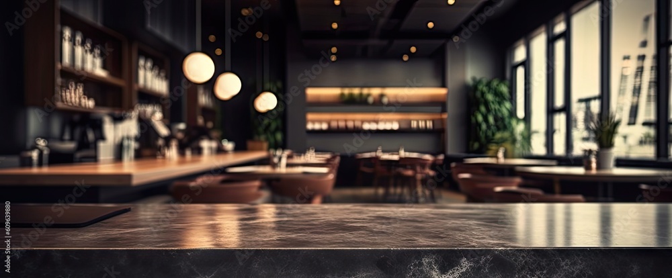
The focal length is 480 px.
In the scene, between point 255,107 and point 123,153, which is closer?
point 123,153

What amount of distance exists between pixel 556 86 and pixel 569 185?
253 cm

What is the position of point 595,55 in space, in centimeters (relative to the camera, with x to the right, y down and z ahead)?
(394, -127, 723)

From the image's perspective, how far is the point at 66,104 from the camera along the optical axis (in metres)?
4.36

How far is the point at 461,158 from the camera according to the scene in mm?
9672

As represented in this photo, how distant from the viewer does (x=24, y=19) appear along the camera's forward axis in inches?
157

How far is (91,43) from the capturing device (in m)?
5.07

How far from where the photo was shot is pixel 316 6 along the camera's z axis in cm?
699

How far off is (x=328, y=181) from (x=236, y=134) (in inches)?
294

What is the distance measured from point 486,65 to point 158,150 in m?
7.86

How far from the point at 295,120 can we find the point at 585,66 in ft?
18.7

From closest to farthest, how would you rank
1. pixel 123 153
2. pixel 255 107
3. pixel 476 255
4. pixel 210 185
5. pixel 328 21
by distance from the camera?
pixel 476 255 < pixel 210 185 < pixel 123 153 < pixel 255 107 < pixel 328 21

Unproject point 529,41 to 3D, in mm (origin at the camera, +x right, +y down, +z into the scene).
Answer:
(3909, -1978, 9625)

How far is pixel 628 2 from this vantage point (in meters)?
6.40

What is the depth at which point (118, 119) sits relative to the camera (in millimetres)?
5363

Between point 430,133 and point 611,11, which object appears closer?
point 611,11

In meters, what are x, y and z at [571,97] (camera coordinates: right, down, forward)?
(3.92, -0.70, 7.92)

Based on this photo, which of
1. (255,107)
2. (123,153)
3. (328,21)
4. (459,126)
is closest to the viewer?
(123,153)

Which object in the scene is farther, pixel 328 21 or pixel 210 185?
pixel 328 21

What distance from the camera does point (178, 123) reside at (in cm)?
731

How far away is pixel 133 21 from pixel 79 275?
4.96m

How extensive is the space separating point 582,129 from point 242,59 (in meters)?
7.18

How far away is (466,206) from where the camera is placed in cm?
126
